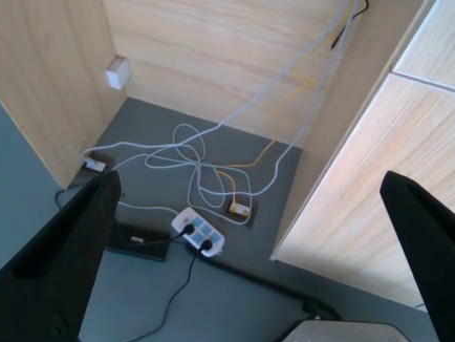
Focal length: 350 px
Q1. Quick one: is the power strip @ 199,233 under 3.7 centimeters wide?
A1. No

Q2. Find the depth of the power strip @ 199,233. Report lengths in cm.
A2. 109.2

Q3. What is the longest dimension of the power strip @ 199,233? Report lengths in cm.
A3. 18.3

